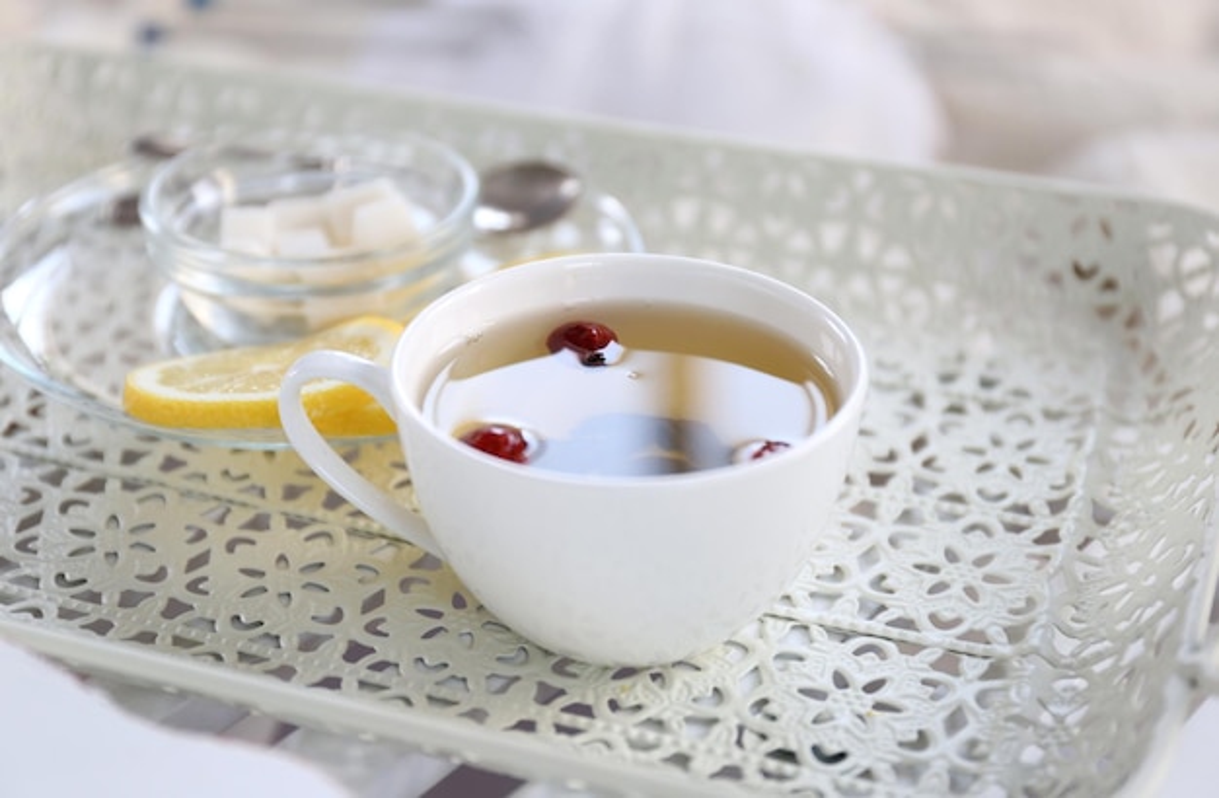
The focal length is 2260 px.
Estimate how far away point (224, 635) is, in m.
0.478
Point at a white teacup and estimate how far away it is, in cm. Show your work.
Location: (602, 528)
Endpoints: (287, 429), (830, 505)
Size in the image = √((830 − 287)² + (505 − 429)²) = 548 px
True size ≈ 10.8 cm
Distance from the camera = focal length × true size ÷ size in the image = 2260 × 10.8 ÷ 548 = 44.5 cm
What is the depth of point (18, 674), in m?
0.488
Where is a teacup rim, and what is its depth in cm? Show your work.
Location: (639, 479)
Endpoints: (390, 362), (869, 378)
Size in the image = √((869 − 390)² + (378 − 362)²) = 479 px
True size ≈ 9.5 cm
Distance from the camera = focal length × true size ÷ size in the image = 2260 × 9.5 ÷ 479 = 44.8 cm
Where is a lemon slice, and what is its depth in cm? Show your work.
Location: (259, 382)
Endpoints: (123, 399), (388, 361)
Size in the image = √((388 − 123)² + (399 − 361)²) = 268 px
True size ≈ 6.2 cm
Distance from the camera = focal length × true size ÷ size in the image = 2260 × 6.2 ÷ 268 = 52.3 cm
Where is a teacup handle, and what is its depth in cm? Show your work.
Location: (328, 452)
Endpoints: (302, 357), (437, 555)
Size in the image = √((437 − 302)² + (555 − 357)²) = 240 px
True size ≈ 5.1 cm
Distance from the camera = focal length × true size ÷ size in the image = 2260 × 5.1 ÷ 240 = 48.0 cm
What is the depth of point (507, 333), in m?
0.498
